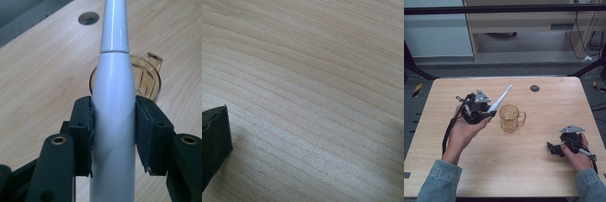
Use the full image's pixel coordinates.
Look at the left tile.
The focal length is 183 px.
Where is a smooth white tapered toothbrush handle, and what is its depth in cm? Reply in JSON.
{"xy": [113, 114], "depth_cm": 9.1}
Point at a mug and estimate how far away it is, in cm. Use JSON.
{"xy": [144, 76], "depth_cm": 22.4}
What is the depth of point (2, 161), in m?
0.271
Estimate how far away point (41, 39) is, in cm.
40.0
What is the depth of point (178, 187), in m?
0.068
